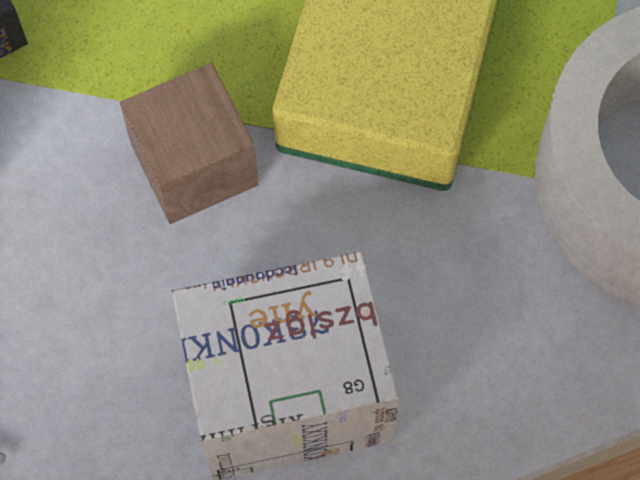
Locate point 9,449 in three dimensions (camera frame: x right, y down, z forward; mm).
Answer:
(-117, 79, 596)

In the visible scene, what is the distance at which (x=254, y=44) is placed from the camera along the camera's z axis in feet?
2.161

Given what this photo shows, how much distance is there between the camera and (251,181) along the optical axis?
2.059 ft

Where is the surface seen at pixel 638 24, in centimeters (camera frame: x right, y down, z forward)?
(12.2, -8.3, 60.6)

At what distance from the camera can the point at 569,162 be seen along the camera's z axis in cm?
58.5

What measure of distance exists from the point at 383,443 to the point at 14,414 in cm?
14.0

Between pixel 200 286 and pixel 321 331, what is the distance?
0.150ft

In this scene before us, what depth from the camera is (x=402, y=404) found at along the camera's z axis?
0.602 m

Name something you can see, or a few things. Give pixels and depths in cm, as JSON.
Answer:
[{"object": "box", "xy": [287, 365], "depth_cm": 54.5}]

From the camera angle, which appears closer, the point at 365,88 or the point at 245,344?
the point at 245,344

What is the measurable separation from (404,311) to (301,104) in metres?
0.090

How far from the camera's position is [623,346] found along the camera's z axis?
2.002 ft

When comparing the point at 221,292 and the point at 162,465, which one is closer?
the point at 221,292

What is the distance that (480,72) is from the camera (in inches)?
25.52

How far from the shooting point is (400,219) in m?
0.630

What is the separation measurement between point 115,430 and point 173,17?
0.585ft

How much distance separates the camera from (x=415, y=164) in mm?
616

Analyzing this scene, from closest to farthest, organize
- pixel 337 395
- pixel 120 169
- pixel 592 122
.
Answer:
pixel 337 395 < pixel 592 122 < pixel 120 169
